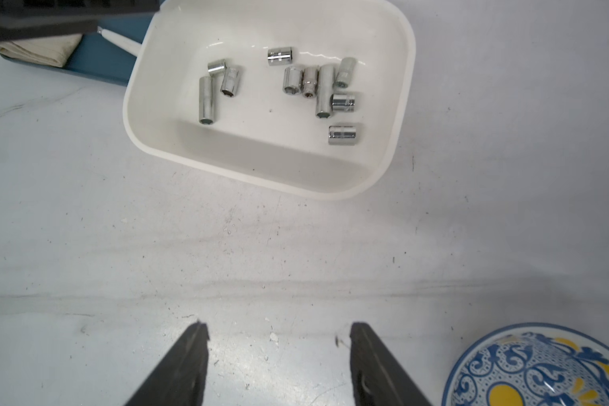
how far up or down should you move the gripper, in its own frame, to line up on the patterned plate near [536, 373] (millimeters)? The TCP, moving up or down in the tool frame to center on the patterned plate near [536, 373], needs to go 115 millimeters down.
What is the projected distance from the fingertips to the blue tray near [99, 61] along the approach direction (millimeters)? About 321 millimeters along the axis.
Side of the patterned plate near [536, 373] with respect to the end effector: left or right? The patterned plate near [536, 373]? right.
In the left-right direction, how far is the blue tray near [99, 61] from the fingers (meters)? 0.243 meters left to line up with the blue tray near [99, 61].
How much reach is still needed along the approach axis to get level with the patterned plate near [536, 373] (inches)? 2.2 inches.
